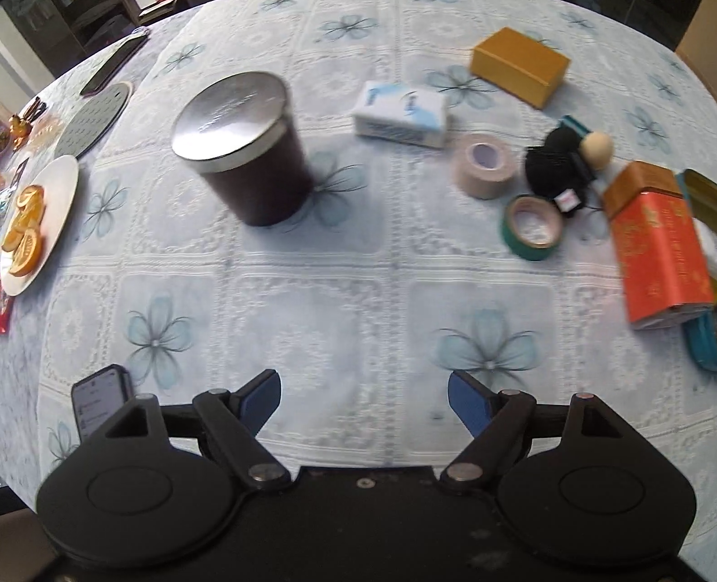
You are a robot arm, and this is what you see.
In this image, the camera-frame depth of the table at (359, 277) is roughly 10 inches.
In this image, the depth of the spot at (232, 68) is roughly 13 inches.
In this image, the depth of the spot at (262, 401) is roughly 5 inches.
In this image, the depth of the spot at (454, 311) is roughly 9 inches.
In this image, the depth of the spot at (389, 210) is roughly 10 inches.
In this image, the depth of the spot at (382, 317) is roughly 9 inches.
